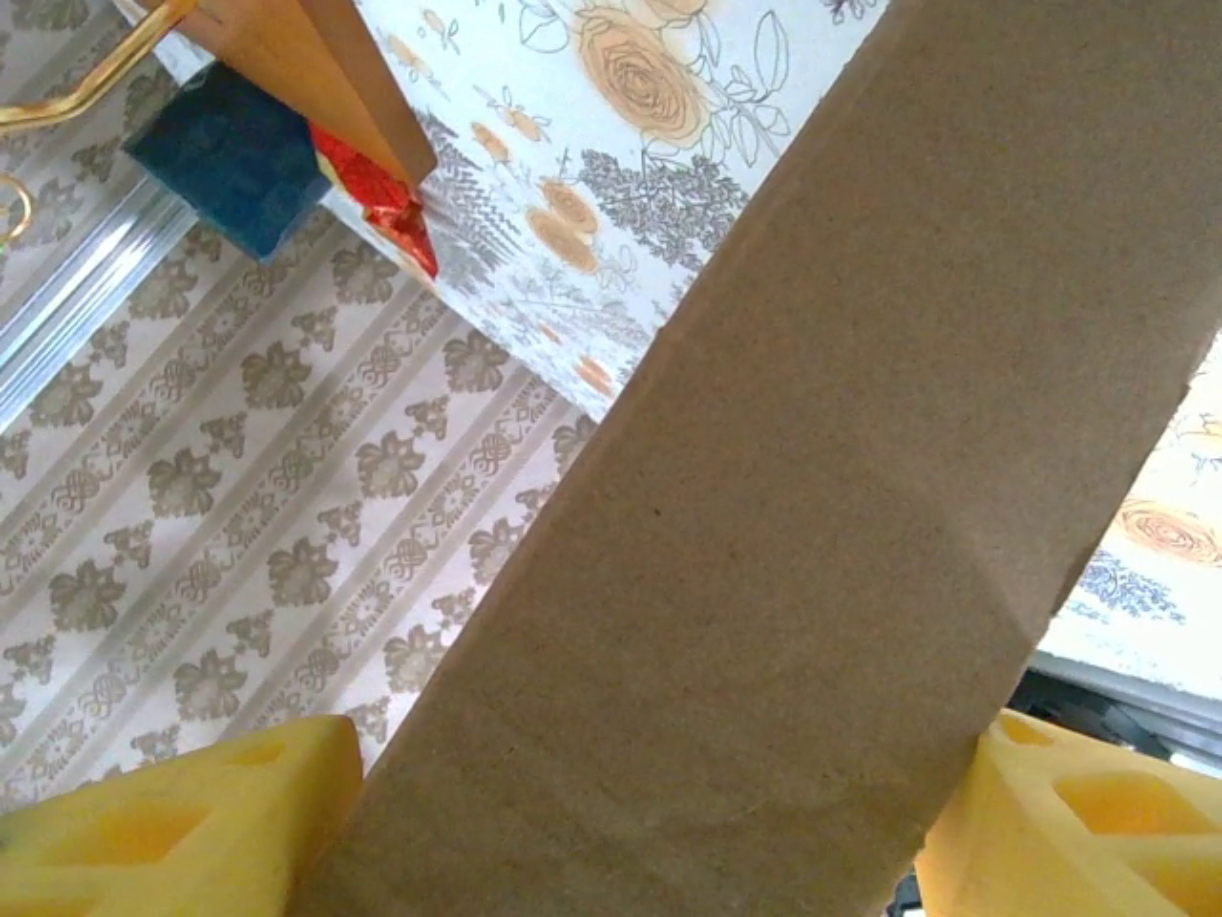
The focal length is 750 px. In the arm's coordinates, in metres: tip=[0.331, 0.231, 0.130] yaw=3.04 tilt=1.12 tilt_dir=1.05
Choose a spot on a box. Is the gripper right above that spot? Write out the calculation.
Box: pixel (804, 535)
Spot straight below the gripper: (1144, 66)
Gap right in the image ≈ -0.001 m
Gap up in the image ≈ 0.023 m, ignoring height (the point only appears below the landing spot because of the viewpoint)
Image right, in the arm's axes = (cos(yaw), sin(yaw)) = (cos(3.04), sin(3.04)) = (-0.995, 0.101)
Image up, in the arm's axes = (-sin(yaw), cos(yaw)) = (-0.101, -0.995)
Move = gap right × image right + gap up × image up = -0.001 × (-0.995, 0.101) + 0.023 × (-0.101, -0.995) = (-0.001, -0.023) m
Goal = tip + move = (0.331, 0.231) + (-0.001, -0.023) = (0.330, 0.208) m
Distance to move = √((-0.001)² + (-0.023)²) = 0.023 m
Lined up (within 0.02 m)? 0.023 ≥ 0.02, so no
